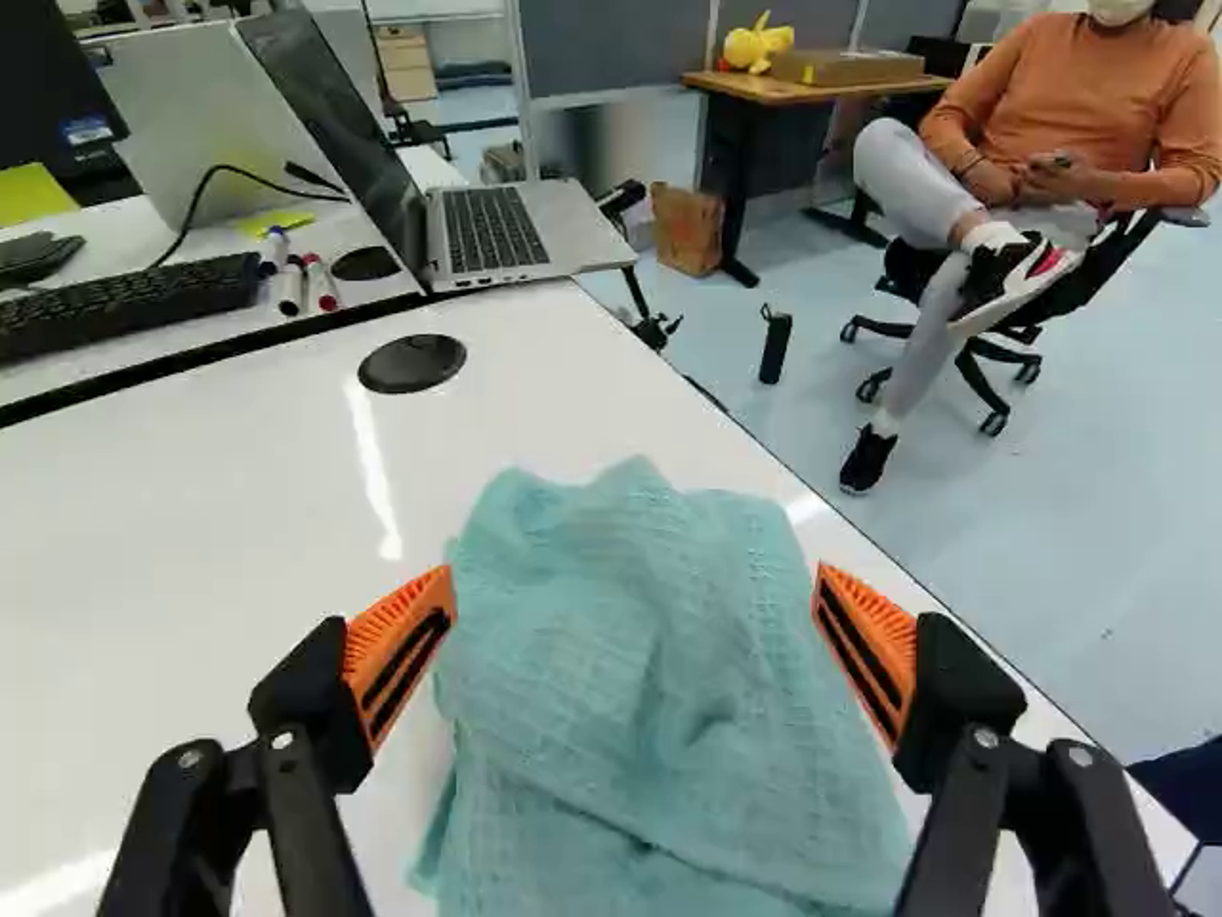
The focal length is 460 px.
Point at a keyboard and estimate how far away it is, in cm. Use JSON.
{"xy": [489, 228], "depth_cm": 55.9}
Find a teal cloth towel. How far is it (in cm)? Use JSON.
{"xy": [669, 755], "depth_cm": 16.7}
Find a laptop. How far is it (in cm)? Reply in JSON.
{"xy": [531, 230], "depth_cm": 55.6}
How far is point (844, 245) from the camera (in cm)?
249.8
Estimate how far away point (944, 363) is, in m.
1.165
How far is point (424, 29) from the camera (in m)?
4.259
